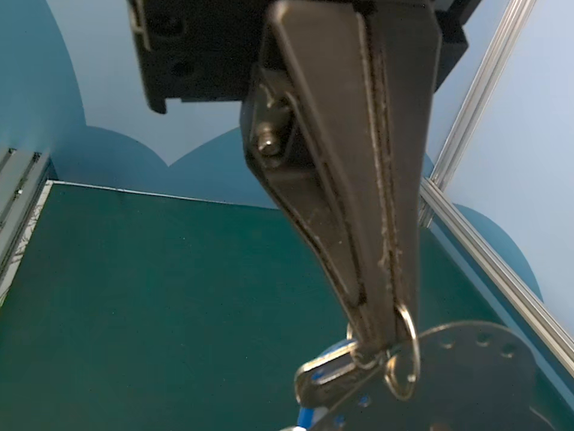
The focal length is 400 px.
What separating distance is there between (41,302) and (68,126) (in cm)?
33.3

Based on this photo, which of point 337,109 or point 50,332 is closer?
point 337,109

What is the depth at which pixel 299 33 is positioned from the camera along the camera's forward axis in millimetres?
96

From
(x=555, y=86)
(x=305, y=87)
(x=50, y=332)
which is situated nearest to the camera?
(x=305, y=87)

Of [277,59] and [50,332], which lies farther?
[50,332]

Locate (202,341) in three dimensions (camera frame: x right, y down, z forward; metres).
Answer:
(-0.091, 0.136, 0.504)

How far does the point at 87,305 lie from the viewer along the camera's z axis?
515 mm

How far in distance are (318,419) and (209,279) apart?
0.501 metres

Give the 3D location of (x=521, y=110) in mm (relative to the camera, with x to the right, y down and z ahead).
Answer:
(470, -199, 731)

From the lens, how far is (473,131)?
2.811 ft

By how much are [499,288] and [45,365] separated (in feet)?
2.102

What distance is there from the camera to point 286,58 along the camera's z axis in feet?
0.317

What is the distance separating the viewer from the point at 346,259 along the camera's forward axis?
0.110 m

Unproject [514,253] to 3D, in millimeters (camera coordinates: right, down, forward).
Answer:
(442, 70, 713)

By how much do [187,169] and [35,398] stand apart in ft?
1.471

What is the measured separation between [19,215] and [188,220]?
0.671 ft

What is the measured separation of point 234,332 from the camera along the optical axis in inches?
20.72

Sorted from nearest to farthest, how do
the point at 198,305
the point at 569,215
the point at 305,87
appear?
the point at 305,87, the point at 198,305, the point at 569,215

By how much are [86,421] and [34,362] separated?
3.22 inches

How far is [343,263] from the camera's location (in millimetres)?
112

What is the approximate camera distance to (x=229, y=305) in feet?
1.846

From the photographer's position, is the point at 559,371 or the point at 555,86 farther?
the point at 555,86

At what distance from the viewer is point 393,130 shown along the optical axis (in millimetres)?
100
